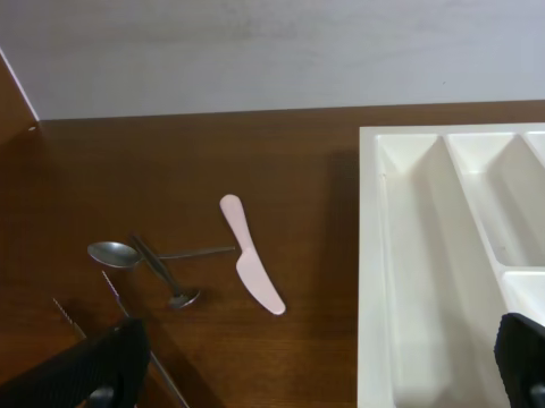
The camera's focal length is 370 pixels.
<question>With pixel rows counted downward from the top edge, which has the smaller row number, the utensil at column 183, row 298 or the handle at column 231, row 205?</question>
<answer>The handle</answer>
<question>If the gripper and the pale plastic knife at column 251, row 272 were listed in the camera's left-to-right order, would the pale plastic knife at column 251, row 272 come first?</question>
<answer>Yes</answer>
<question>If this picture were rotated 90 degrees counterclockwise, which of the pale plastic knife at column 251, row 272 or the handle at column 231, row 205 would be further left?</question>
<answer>The handle</answer>
